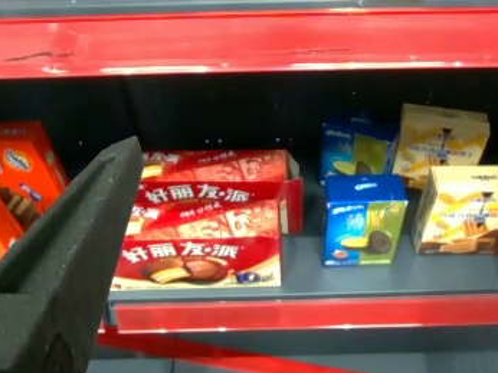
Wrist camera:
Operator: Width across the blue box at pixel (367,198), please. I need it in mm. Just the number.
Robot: 97
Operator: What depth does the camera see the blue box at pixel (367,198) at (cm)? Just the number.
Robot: 57.0
